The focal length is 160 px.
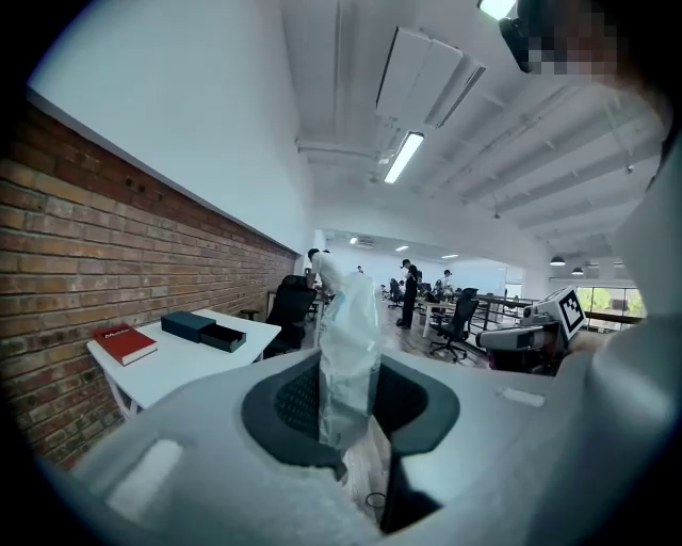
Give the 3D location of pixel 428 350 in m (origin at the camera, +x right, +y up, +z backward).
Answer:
(1.486, -1.381, -2.406)

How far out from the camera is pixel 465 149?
6.314 feet

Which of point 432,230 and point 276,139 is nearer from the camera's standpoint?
point 276,139

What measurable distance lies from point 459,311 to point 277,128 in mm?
3255

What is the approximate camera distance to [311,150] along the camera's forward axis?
197.1 centimetres

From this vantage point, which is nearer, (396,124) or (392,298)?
(396,124)

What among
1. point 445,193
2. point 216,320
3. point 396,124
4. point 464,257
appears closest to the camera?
point 216,320

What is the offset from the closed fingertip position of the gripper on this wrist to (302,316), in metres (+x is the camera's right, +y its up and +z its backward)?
(-0.465, -0.469, -1.645)

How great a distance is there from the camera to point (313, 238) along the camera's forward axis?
3.693 m

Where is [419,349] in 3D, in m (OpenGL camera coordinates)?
(1.317, -1.358, -2.444)

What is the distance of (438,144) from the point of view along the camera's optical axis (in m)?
2.014

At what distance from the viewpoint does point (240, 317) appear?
1.443 meters

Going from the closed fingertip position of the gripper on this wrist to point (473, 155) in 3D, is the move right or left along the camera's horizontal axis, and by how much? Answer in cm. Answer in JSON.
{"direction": "right", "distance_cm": 227.0}

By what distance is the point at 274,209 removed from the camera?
1655mm

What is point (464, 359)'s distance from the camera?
2.029 meters

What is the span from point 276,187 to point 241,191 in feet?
2.214

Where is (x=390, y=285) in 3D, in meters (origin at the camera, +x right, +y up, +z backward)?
(1.688, -0.529, -5.495)

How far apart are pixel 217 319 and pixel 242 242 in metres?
0.789

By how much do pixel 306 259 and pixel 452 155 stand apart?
3651mm

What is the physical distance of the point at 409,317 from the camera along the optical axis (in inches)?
144.67

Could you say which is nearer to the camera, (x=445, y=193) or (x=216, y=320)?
(x=216, y=320)

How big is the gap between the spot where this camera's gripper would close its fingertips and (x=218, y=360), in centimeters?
65.3

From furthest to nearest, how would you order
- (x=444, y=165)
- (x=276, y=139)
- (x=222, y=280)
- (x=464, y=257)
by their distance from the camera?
(x=464, y=257) → (x=444, y=165) → (x=276, y=139) → (x=222, y=280)

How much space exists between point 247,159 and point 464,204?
4.956 meters

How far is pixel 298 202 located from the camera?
2.533 m

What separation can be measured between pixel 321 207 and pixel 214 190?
117.27 inches

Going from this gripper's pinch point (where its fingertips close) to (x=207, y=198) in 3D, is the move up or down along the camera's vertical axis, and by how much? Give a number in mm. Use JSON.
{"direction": "up", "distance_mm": 449}
